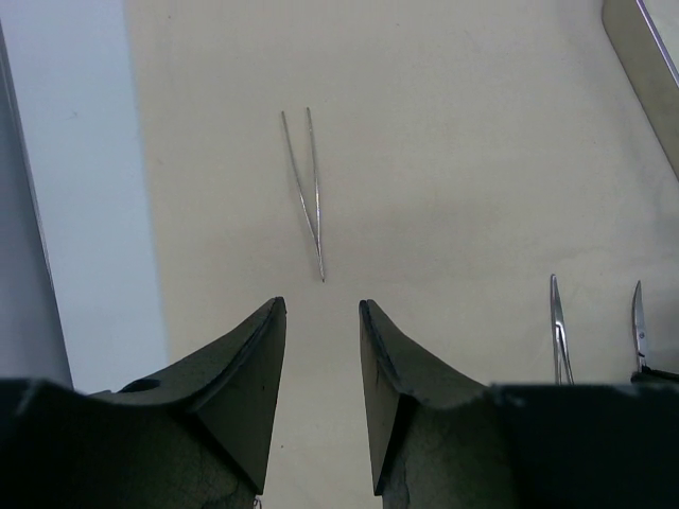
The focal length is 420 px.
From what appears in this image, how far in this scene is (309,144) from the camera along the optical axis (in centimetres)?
33.5

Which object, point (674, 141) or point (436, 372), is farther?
point (674, 141)

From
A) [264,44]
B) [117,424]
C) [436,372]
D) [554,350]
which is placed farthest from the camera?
[554,350]

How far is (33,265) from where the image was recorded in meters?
0.336

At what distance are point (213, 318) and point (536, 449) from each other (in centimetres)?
33.5

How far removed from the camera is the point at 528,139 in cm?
33.9

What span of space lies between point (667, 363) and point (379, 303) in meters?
0.257

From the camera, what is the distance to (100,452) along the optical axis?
41 mm

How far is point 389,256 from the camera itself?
343 mm

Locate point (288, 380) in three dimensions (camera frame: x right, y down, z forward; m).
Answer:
(-0.041, 0.101, 0.348)

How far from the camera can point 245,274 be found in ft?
1.117

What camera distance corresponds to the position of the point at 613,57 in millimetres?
336

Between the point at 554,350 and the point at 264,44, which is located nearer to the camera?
the point at 264,44

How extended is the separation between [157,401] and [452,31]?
35.8 centimetres

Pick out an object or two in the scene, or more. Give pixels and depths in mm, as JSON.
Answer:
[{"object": "tweezers", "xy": [318, 247], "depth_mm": 339}]

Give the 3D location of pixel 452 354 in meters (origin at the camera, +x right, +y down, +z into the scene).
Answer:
(0.097, 0.080, 0.350)

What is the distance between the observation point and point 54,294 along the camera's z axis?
1.109 feet

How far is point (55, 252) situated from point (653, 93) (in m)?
0.494
